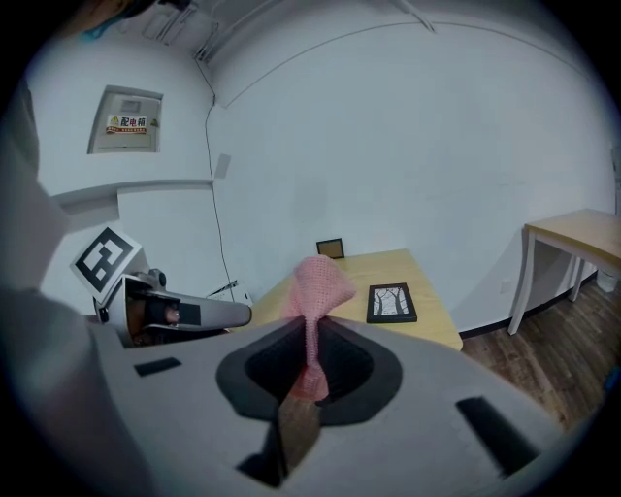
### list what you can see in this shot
A pink cloth in the gripper, two frames on a wooden table, another gripper with a black-and-white marker, a second table, and a wall panel with a sign.

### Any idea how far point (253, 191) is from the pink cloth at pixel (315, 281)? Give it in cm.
The pink cloth at pixel (315, 281) lies at a distance from point (253, 191) of about 100 cm.

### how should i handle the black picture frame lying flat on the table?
Grip it by the outer frame edges and lift gently, without pressing on the picture area.

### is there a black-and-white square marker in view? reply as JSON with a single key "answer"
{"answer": "yes"}

